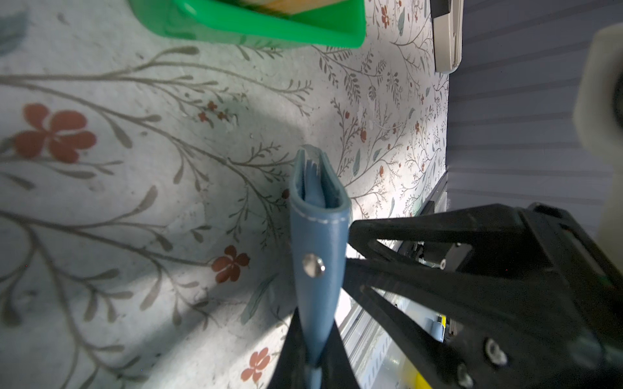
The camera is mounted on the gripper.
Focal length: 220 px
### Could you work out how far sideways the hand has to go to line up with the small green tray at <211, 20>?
About 2.3 cm left, I think.

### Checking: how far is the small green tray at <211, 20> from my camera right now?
About 5.2 cm.

